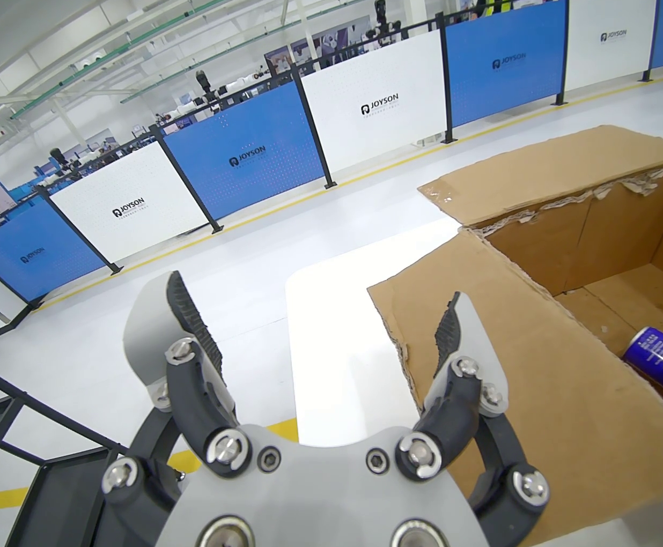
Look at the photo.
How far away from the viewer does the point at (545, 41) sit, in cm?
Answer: About 257.8 cm from the camera.
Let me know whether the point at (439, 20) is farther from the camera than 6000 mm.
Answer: No
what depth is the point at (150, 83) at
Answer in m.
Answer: Close to 5.165 m.
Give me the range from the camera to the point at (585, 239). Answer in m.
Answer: 0.308 m.
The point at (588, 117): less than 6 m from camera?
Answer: Yes
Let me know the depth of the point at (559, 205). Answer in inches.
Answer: The depth is 10.8 in.
